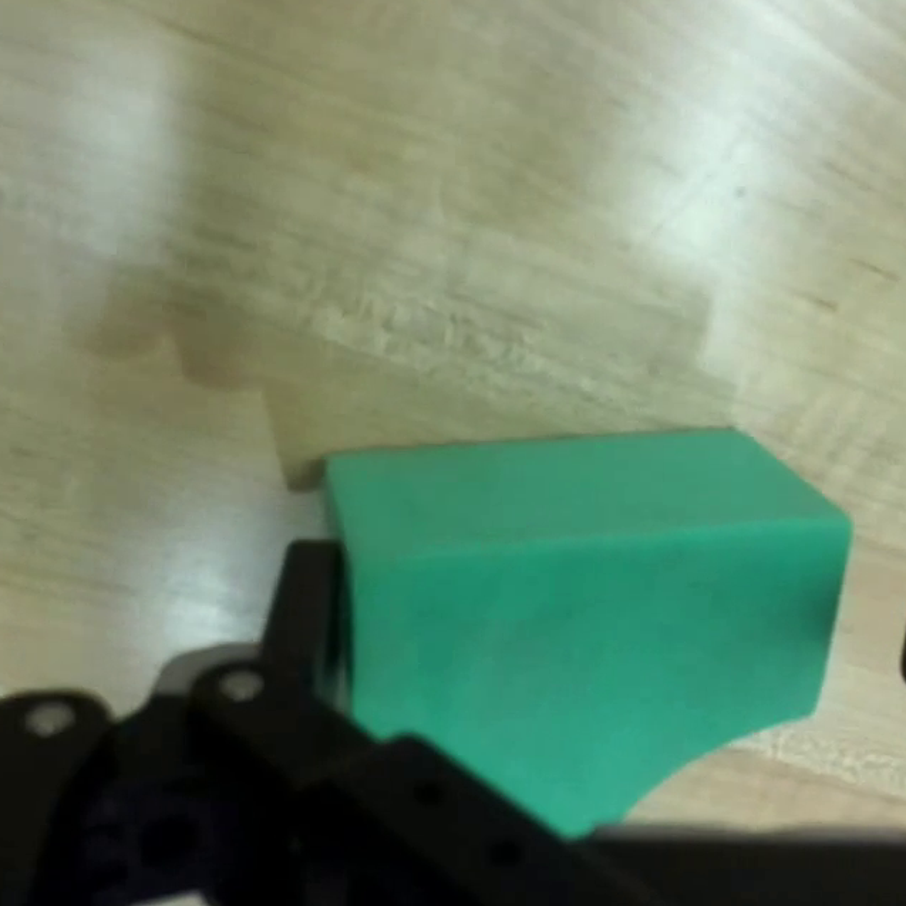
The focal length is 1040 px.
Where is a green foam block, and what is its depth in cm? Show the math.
Position in the image: (596, 575)
Edges: (353, 649), (834, 619)
Size in the image = sqrt((834 - 353)**2 + (649 - 619)**2) = 482 px
Actual size ~ 7.3 cm
Depth = focal length * actual size / size in the image = 1040 * 7.3 / 482 = 15.8 cm
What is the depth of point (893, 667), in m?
0.217
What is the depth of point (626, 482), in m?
0.163
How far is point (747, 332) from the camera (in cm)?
17.9
